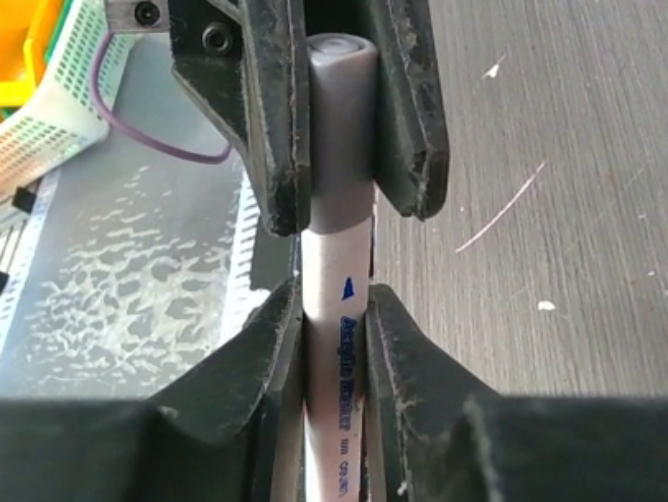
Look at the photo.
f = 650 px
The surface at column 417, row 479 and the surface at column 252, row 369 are 5 cm apart.
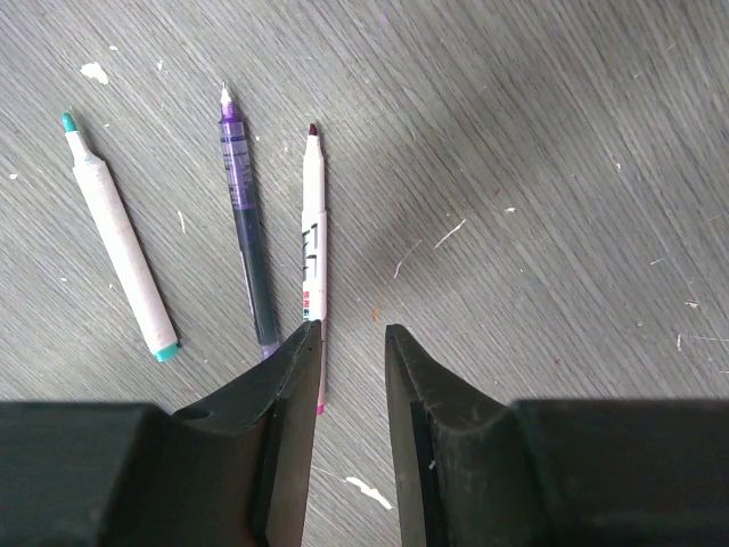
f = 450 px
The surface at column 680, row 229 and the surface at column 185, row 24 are 20 cm apart.
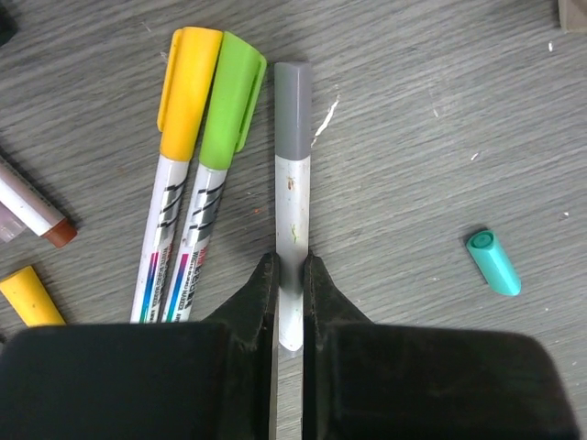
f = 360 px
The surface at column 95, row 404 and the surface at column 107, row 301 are 14 cm apart.
